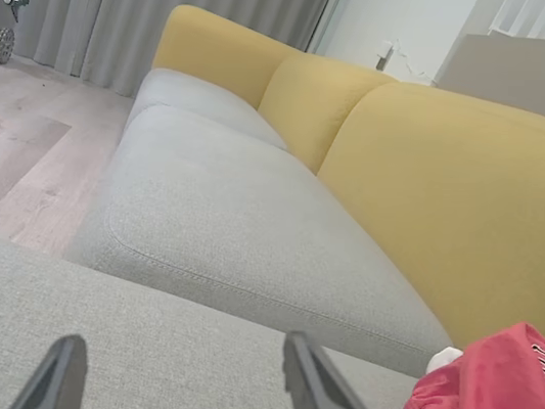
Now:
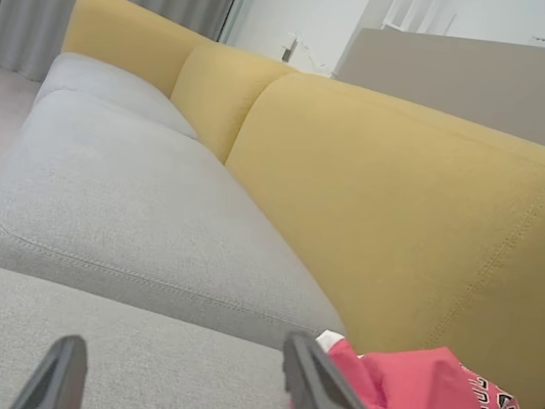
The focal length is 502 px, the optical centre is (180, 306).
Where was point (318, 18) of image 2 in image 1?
[416, 26]
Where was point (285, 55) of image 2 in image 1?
[380, 64]
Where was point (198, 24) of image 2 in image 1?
[287, 34]
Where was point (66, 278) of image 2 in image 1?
[177, 290]
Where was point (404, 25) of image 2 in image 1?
[513, 30]
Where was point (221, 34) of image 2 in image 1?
[310, 43]
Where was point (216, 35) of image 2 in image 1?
[305, 45]
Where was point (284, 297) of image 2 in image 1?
[392, 314]
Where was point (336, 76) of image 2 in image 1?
[437, 84]
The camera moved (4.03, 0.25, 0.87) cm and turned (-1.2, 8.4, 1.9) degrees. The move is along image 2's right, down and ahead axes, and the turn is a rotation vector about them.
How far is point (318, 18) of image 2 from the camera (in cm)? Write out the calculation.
Match in image 1: (416, 26)
Lens distortion: too large to triangulate
Depth ≈ 201.9 cm
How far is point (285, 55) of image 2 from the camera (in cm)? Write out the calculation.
Match in image 1: (380, 64)
Lens distortion: small
Without the rotation = (380, 64) rotated by (1.2, -8.4, -1.9) degrees = (293, 57)
Shift in x = 293 - 285 = 8 px, too small to triangulate
Depth ≈ 223.5 cm
